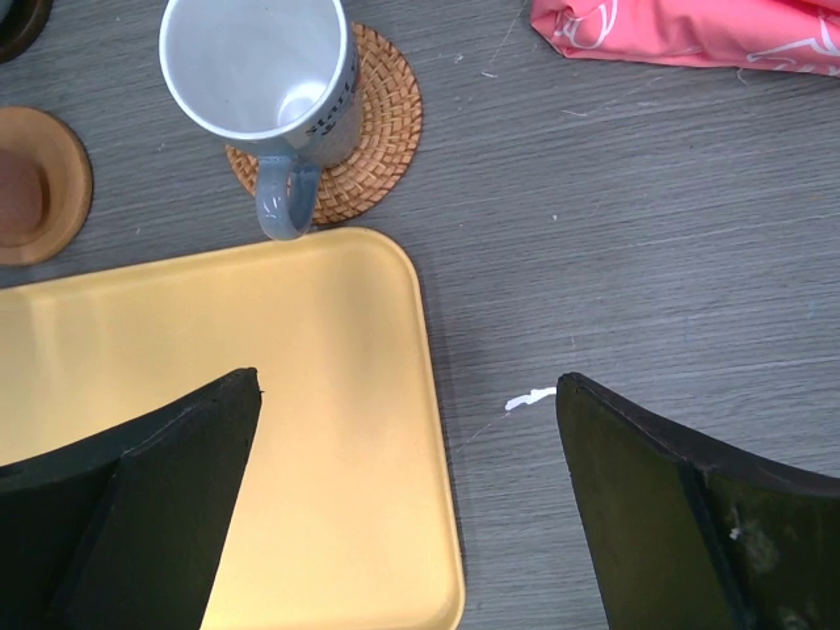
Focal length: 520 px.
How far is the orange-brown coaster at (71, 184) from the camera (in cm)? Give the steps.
Physical span ≈ 8.1 cm
Edge pixels: (45, 113), (45, 259)
Apparent span = 259 − 113 = 146 px
Depth = focal length × physical span ÷ apparent span = 520 × 8.1 ÷ 146 = 28.8 cm
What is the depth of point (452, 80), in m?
0.27
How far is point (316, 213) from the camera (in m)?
0.27
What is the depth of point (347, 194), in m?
0.27
